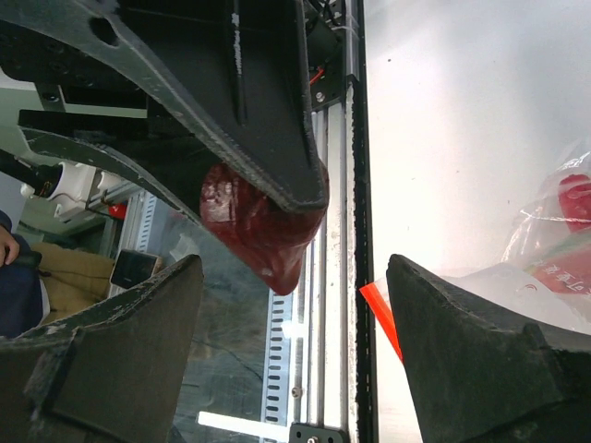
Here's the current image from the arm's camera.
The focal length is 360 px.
<question>How far away from the viewer does the red slice at (268, 237) sit?
[a] 12 cm [b] 5 cm [c] 8 cm</question>
<answer>[a] 12 cm</answer>
